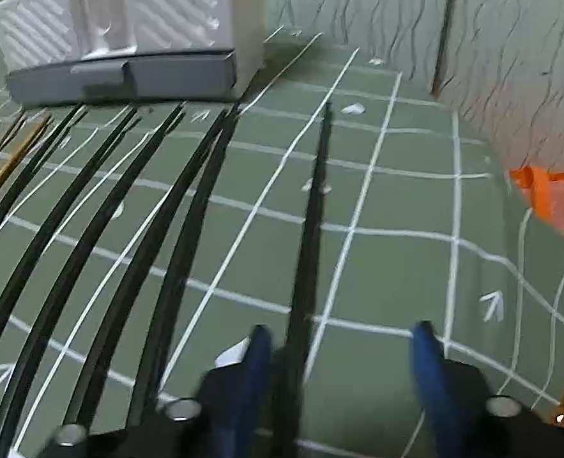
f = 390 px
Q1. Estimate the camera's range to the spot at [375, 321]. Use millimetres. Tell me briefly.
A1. Seen from the camera, the spot at [375, 321] lies at a depth of 145 mm.

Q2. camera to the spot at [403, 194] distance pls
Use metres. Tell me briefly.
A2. The estimated depth of the spot at [403, 194] from the camera is 0.193 m.

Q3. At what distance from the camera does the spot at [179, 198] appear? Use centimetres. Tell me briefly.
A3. From where the picture was taken, the spot at [179, 198] is about 20.0 cm away.

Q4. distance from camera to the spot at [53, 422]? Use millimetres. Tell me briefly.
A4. Seen from the camera, the spot at [53, 422] lies at a depth of 118 mm.

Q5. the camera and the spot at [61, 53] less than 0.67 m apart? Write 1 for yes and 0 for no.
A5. 1

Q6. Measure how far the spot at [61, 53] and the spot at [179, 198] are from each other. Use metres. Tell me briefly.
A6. Straight-line distance, the spot at [61, 53] to the spot at [179, 198]: 0.201 m.

